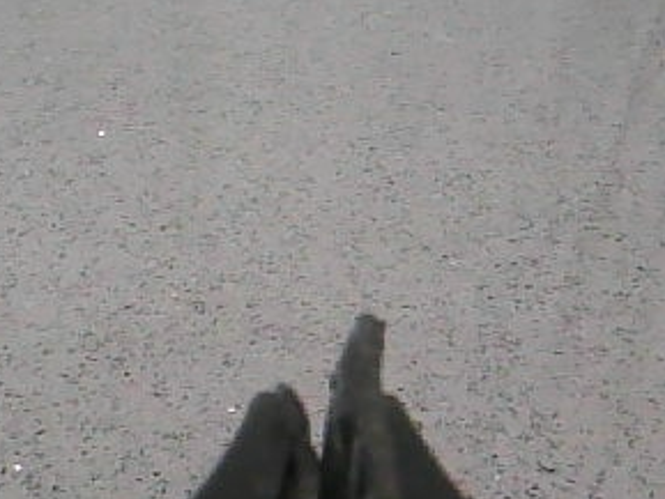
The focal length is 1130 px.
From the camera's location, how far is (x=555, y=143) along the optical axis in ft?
1.82

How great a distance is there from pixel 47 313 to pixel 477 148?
8.88 inches

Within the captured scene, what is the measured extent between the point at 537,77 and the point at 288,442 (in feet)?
1.79

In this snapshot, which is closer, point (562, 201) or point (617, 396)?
point (617, 396)

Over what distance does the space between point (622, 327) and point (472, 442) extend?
0.09 m

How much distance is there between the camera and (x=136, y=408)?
39.3cm

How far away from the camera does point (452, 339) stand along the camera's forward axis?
16.67 inches

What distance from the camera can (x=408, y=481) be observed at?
0.09 m

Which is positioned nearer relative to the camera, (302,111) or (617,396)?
(617,396)

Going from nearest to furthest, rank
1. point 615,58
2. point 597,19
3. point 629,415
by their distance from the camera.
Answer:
1. point 629,415
2. point 615,58
3. point 597,19

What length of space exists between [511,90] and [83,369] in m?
0.30

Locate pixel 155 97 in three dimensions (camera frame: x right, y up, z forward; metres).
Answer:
(-0.095, 0.082, 0.605)

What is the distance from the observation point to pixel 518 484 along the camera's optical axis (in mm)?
361

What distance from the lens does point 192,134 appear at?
1.864 ft

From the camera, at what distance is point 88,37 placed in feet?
2.21

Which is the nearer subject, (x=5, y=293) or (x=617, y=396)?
(x=617, y=396)

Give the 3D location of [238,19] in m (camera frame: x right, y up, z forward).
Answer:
(-0.059, 0.143, 0.698)

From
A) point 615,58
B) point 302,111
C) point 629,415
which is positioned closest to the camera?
point 629,415

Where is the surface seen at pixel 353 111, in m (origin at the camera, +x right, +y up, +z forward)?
(0.011, 0.072, 0.586)

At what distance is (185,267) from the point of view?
465 mm

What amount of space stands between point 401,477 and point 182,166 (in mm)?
455

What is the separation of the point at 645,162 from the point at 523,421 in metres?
0.20

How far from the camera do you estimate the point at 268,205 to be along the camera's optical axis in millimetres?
507
